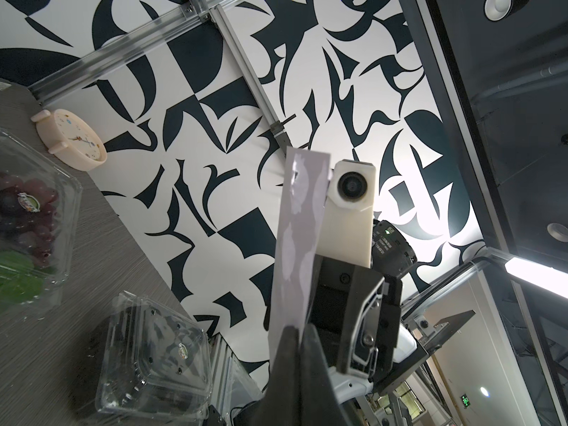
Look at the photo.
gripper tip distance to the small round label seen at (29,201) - 14.8 in.
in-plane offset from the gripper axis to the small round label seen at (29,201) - Left by 12.6 in, down by 1.5 in.
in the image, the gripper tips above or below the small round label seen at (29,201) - Below.
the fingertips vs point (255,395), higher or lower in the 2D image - Higher.
